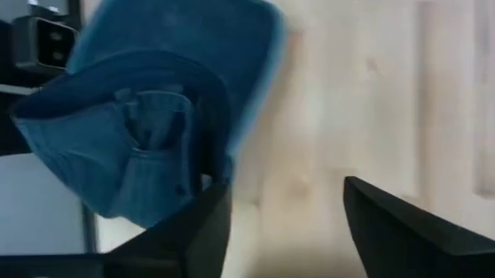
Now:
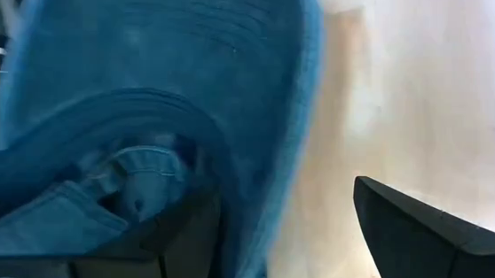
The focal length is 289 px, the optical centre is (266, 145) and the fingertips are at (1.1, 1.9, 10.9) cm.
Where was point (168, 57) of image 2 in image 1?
[193, 36]
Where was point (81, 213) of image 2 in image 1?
[112, 127]
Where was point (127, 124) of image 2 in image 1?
[153, 73]
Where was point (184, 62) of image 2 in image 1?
[202, 42]
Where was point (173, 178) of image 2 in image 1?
[180, 114]
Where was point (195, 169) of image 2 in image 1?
[196, 108]
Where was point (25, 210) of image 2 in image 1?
[79, 115]
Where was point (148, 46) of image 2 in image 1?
[182, 27]
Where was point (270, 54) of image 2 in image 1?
[254, 46]
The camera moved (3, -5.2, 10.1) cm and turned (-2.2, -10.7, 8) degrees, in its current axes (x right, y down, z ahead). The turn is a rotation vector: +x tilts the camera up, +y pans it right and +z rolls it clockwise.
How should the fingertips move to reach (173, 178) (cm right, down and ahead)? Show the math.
Match in image 1: (180, 114)
Lens distortion: small
Corrected for the turn = (180, 114) rotated by (2.2, 10.7, -8) degrees = (232, 112)
Parallax in y = 112 - 178 = -66 px
Pixels from centre = 112 - 145 = -33 px
Depth = (focal length · move down - pixels from centre · move ahead) / parallax = (289 · (-5.2) - (-33) · 10.1) / (-66) = (-1502.8 - (-333.3)) / (-66) = -1169.5 / (-66) = 17.7 cm
Right of the camera = (x - centre x) · depth / focal length = (173 - 266) · 17.7 / 289 = -5.7 cm
Down from the camera = (y - centre y) · depth / focal length = (178 - 145) · 17.7 / 289 = 2.0 cm
Offset = (right, down, depth) - fingertips = (-5.7, 2.0, 17.7) - (1.1, 1.9, 10.9) = (-6.8, 0.1, 6.8) cm
Is that point where the fingertips would close? no
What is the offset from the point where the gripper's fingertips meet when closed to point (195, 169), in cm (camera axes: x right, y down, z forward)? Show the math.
Match in image 1: (196, 108)
Lens distortion: small
Corrected for the turn = (196, 108) rotated by (2.2, 10.7, -8) degrees = (246, 104)
Parallax in y = 104 - 169 = -65 px
Pixels from centre = 104 - 145 = -41 px
Depth = (focal length · move down - pixels from centre · move ahead) / parallax = (289 · (-5.2) - (-41) · 10.1) / (-65) = (-1502.8 - (-414.1)) / (-65) = -1088.7 / (-65) = 16.7 cm
Right of the camera = (x - centre x) · depth / focal length = (195 - 266) · 16.7 / 289 = -4.1 cm
Down from the camera = (y - centre y) · depth / focal length = (169 - 145) · 16.7 / 289 = 1.4 cm
Offset = (right, down, depth) - fingertips = (-4.1, 1.4, 16.7) - (1.1, 1.9, 10.9) = (-5.2, -0.5, 5.8) cm
Is that point where the fingertips would close? no
